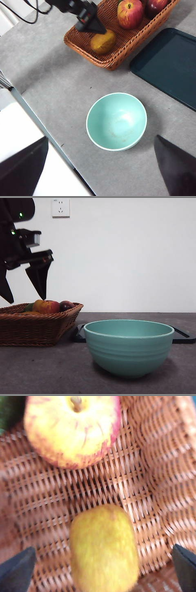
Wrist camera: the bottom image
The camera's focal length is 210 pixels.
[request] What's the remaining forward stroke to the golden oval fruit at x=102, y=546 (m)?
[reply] 0.024 m
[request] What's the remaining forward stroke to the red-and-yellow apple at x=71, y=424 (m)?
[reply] 0.041 m
